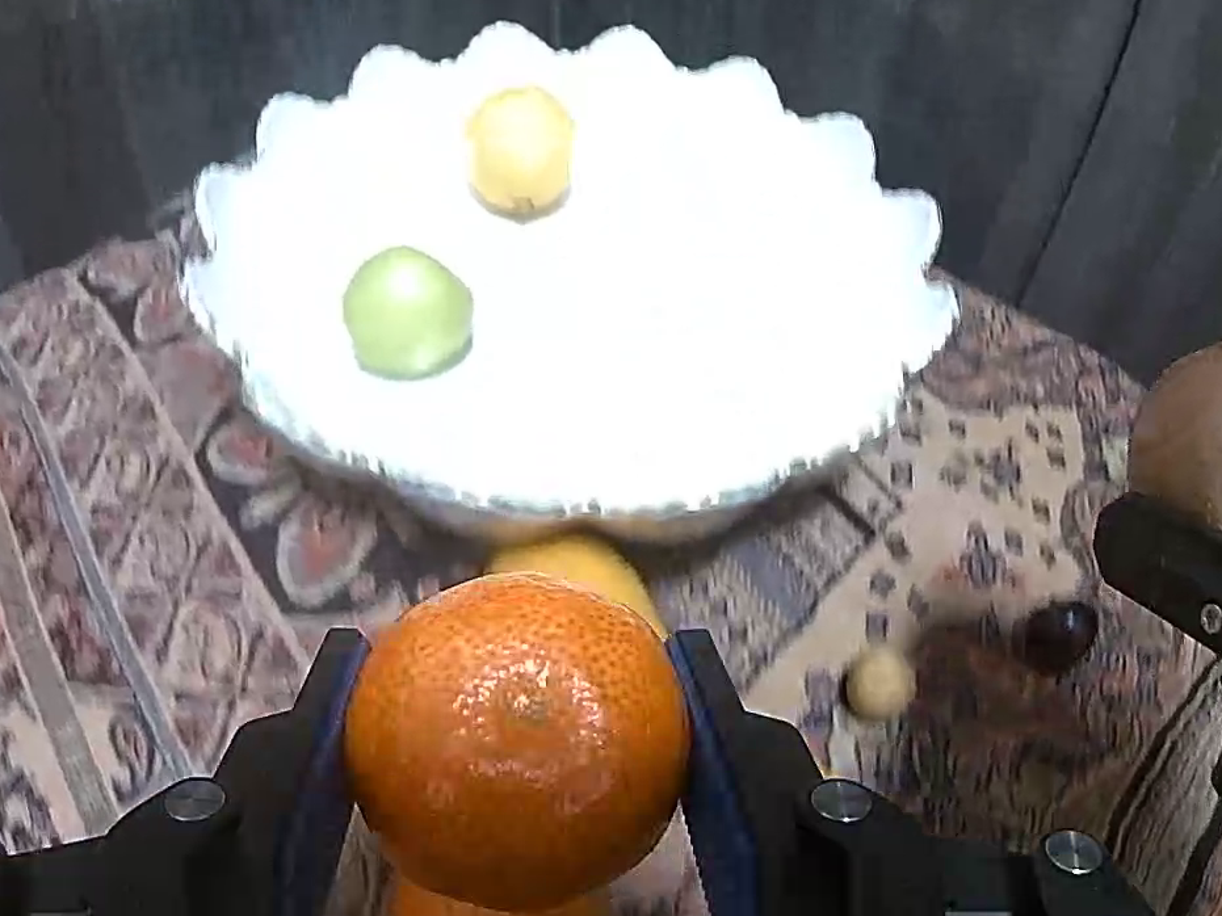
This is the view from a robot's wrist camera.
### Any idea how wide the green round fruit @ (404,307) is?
Around 1.8 inches across.

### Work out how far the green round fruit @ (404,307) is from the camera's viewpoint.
It's roughly 10.8 inches from the lens.

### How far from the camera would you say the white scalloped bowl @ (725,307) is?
13.0 inches, roughly.

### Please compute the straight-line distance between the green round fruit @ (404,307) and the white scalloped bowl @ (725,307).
Somewhere around 5.5 inches.

